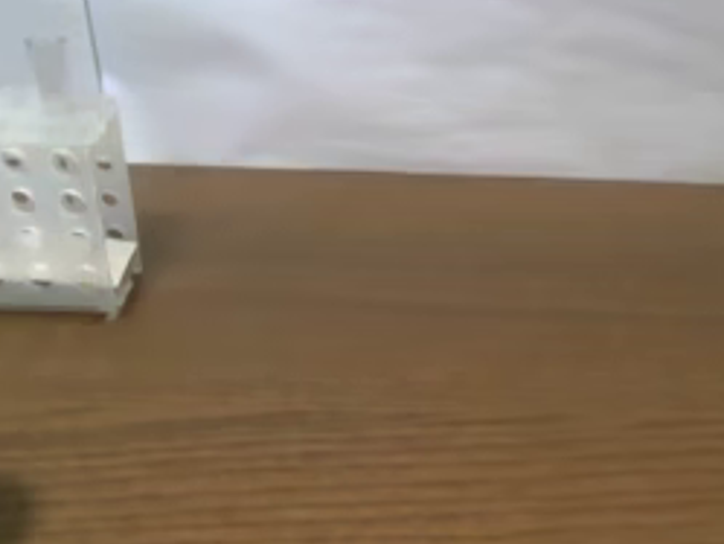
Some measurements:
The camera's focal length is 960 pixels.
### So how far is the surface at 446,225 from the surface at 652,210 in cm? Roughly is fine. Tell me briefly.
Best guess: 13 centimeters.

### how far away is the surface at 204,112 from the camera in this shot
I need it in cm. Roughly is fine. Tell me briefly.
Roughly 63 centimeters from the viewpoint.

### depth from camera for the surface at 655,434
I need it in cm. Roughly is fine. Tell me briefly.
I'd say 39 centimeters.

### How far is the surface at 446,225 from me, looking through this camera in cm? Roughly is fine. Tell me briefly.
Roughly 57 centimeters from the viewpoint.

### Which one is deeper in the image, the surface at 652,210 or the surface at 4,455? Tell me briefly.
The surface at 652,210 sits farther back.

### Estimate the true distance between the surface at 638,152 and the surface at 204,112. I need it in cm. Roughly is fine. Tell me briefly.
Around 28 centimeters, point to point.

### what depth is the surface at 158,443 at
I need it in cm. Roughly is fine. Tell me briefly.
Approximately 40 centimeters.

